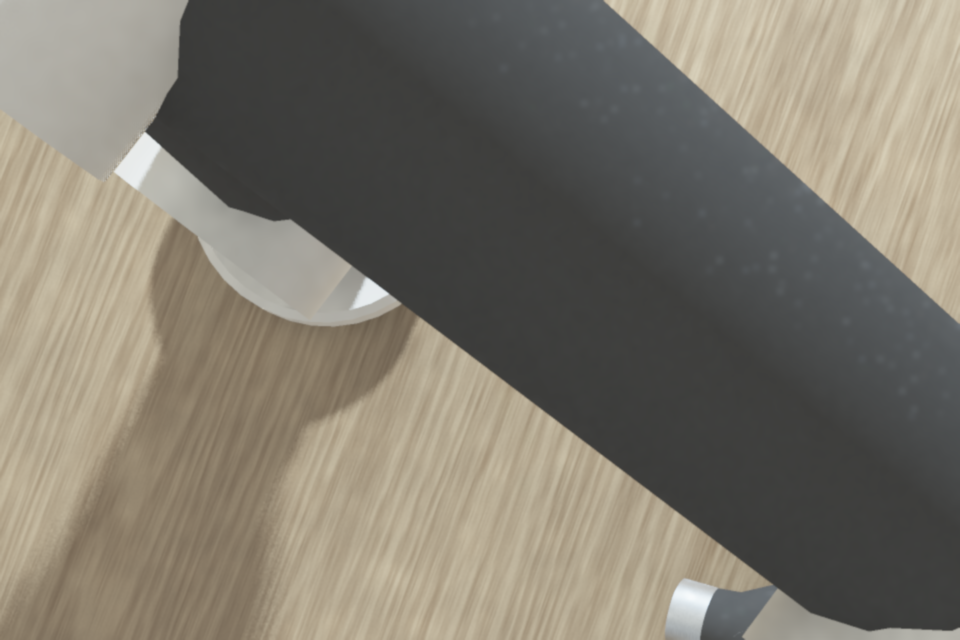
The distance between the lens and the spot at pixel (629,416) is 0.33 metres.
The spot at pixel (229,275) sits 0.75 metres from the camera.
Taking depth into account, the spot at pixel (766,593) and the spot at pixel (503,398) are 0.16 metres apart.
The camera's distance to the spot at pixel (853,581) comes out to 0.35 metres.
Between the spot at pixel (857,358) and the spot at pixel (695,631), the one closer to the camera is the spot at pixel (857,358).
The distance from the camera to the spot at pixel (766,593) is 0.70 metres.
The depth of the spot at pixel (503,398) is 0.78 metres.
